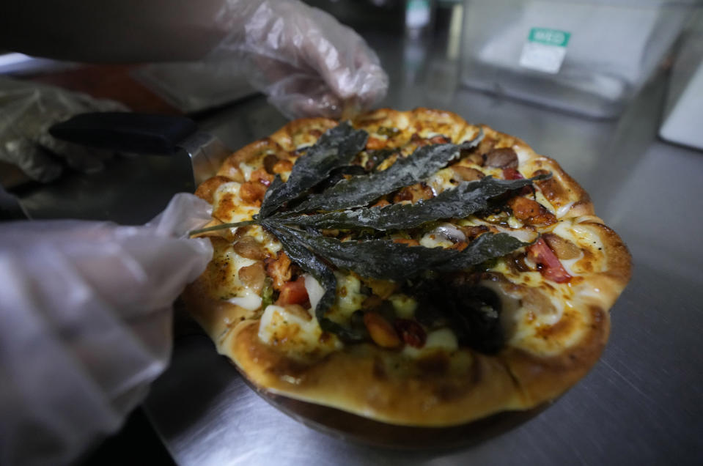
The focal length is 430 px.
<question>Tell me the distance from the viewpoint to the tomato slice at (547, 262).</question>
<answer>around 0.253m</answer>
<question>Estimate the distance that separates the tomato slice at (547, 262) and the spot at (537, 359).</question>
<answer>around 0.067m</answer>
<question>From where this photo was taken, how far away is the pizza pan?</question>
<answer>around 0.209m</answer>
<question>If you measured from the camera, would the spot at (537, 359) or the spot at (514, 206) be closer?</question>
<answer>the spot at (537, 359)</answer>
